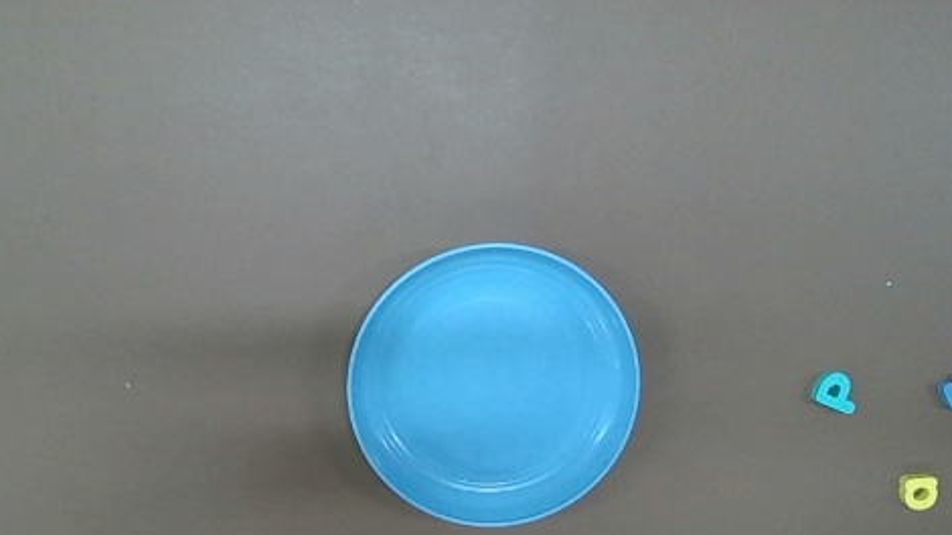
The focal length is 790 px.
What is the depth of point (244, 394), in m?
0.55
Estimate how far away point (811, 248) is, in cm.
54.3
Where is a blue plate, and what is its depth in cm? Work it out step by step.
Pixel: (495, 379)
Opposite edges: (391, 487), (596, 282)
Size in the image = √((596 - 391)² + (487 - 282)²) = 290 px
True size ≈ 19.6 cm
Depth = focal length × true size / size in the image = 790 × 19.6 / 290 = 53.4 cm
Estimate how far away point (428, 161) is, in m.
0.53
